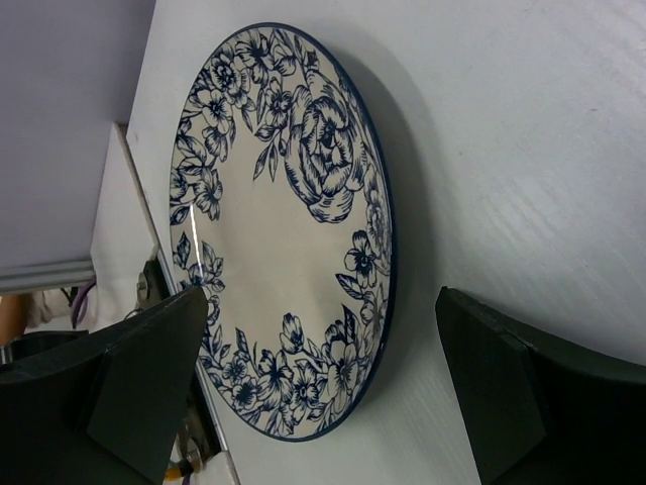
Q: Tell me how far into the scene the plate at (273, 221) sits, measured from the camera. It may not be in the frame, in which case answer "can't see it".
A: 22.2 cm
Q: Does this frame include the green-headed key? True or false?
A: false
